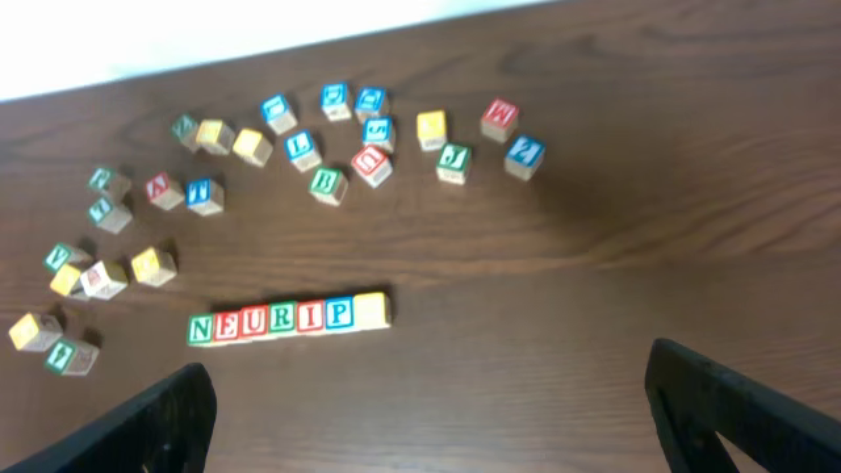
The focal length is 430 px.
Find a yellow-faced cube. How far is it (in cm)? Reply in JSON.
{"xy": [153, 263], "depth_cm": 47.6}
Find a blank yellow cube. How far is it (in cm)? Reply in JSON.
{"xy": [252, 146], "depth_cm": 50.5}
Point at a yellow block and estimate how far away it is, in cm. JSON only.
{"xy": [430, 118], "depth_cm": 47.2}
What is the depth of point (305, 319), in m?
0.422
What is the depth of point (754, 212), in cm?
40.9
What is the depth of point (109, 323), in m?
0.495
